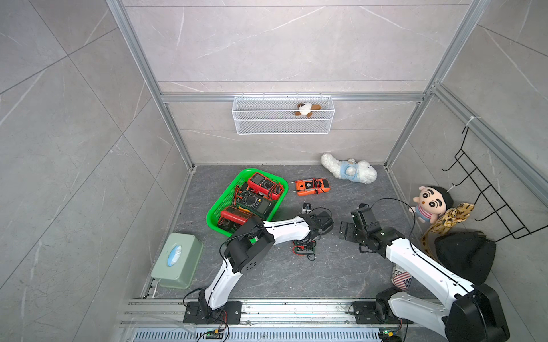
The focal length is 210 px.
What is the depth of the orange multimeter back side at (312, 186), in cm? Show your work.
Real size ≈ 18.4 cm
Edge pixels: (295, 188), (330, 184)
Size in pixels = sqrt((330 - 295)^2 + (188 - 184)^2) = 35 px
Depth = focal length * real size / size in pixels = 210 * 18.4 / 35 = 110.4 cm
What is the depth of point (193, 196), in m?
1.09
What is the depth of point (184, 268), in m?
0.77
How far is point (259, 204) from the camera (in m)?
0.96
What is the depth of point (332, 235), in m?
0.94
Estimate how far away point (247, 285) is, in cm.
81.4
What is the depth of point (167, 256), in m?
0.79
